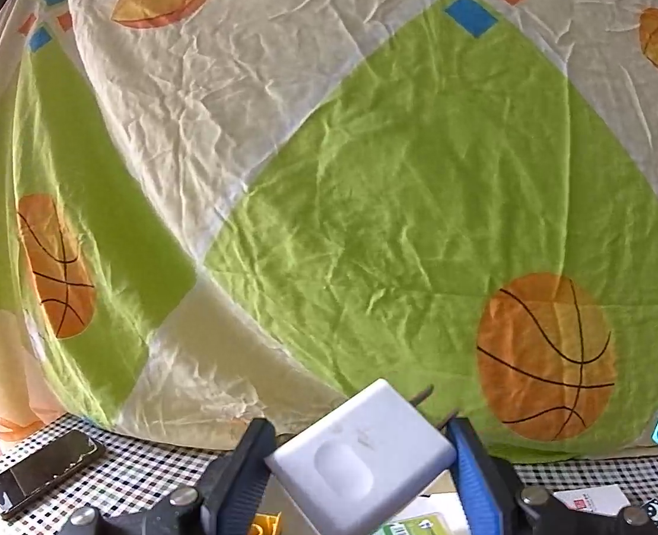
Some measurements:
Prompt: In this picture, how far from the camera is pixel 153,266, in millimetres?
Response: It's about 328 millimetres away.

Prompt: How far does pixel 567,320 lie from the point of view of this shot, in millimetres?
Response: Around 256 millimetres.

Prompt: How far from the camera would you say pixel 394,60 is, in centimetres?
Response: Roughly 25.9 centimetres.

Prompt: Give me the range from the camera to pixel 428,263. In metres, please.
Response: 0.269 metres or so.

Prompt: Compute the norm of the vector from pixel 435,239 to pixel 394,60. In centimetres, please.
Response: approx 15.3 centimetres

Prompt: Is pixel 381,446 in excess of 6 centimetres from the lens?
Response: yep

